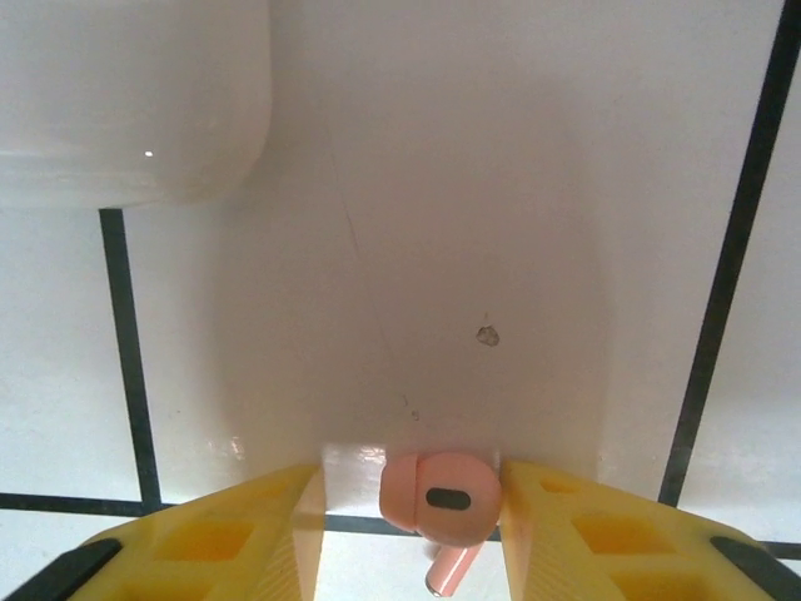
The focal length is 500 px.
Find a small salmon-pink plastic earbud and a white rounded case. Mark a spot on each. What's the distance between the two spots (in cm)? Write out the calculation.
Small salmon-pink plastic earbud: at (441, 498), depth: about 8.2 cm
White rounded case: at (127, 100), depth: about 7.3 cm
Difference in the image plane: about 7.9 cm
Depth difference = 8.2 - 7.3 = 0.9 cm
Total distance = sqrt(difference in the image plane^2 + depth difference^2) = sqrt(7.9^2 + 0.9^2) = 8.0 cm
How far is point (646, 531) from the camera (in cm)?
6.7
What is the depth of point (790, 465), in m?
0.089
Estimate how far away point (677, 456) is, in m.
0.090
